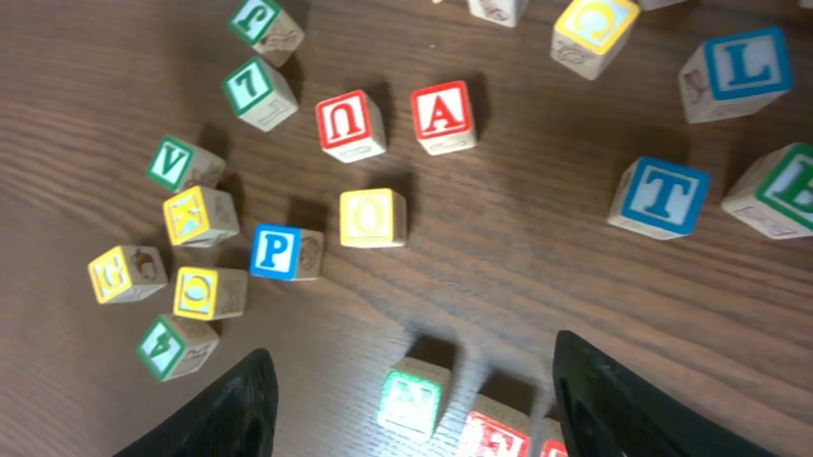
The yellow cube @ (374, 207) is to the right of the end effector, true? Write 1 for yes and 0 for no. 0
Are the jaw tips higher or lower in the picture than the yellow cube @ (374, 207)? lower
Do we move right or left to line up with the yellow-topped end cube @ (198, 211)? left
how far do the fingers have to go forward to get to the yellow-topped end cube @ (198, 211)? 16.3 centimetres
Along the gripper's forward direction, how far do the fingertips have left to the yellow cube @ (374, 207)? 13.6 centimetres
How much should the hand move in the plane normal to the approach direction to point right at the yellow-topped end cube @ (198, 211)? 12.8 centimetres left / 2.6 centimetres down
